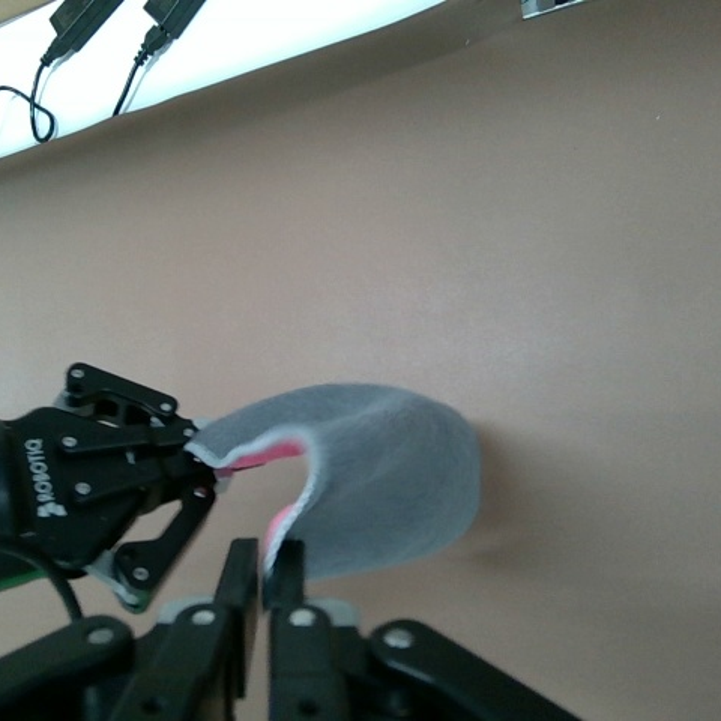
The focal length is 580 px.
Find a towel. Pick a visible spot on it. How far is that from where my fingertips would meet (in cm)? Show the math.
Where the fingertips would meet: pixel (268, 574), depth ~ 16.4 cm
Towel: pixel (394, 481), depth ~ 18.9 cm
Ahead = object depth - fingertip depth = 18.9 - 16.4 = 2.5 cm
Right of the fingertips ~ 3.9 cm
Down from the fingertips ~ -2.1 cm
Total distance = sqrt(ahead**2 + right**2 + down**2) = sqrt(2.5**2 + 3.9**2 + (-2.1)**2) = 5.1 cm
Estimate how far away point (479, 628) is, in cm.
48.2
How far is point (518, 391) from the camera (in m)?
0.49
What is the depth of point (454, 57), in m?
0.54
